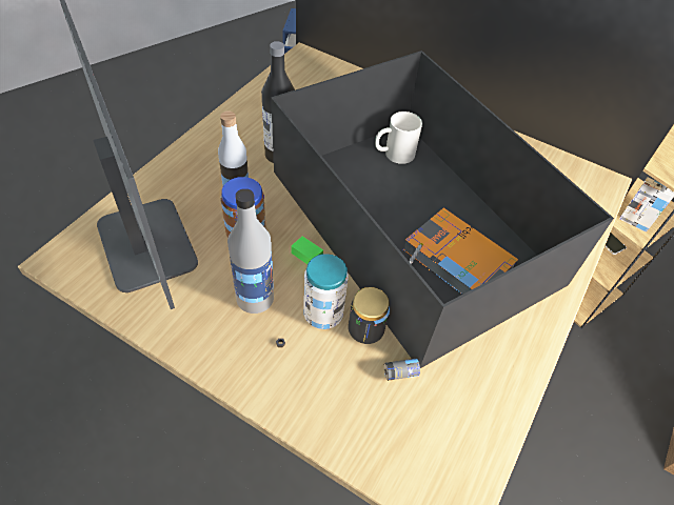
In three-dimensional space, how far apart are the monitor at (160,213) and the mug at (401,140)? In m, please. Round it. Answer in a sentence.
Measured in 3D, the distance from the monitor at (160,213) to the mug at (401,140) is 0.6 m.
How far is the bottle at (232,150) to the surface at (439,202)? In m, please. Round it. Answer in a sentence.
Taking depth into account, the bottle at (232,150) and the surface at (439,202) are 0.5 m apart.
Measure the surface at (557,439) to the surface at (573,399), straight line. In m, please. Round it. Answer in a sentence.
Measured point to point, the surface at (557,439) and the surface at (573,399) are 0.2 m apart.
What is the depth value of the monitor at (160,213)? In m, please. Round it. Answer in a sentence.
Looking through the camera, the monitor at (160,213) is about 1.3 m away.
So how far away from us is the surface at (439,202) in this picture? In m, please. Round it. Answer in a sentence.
The camera is separated from the surface at (439,202) by 1.3 m.
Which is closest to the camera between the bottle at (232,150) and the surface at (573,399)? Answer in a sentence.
Of the bottle at (232,150) and the surface at (573,399), nearest the camera position is the bottle at (232,150).
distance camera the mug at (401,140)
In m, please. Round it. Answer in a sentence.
The mug at (401,140) lies at roughly 1.3 m from the camera.
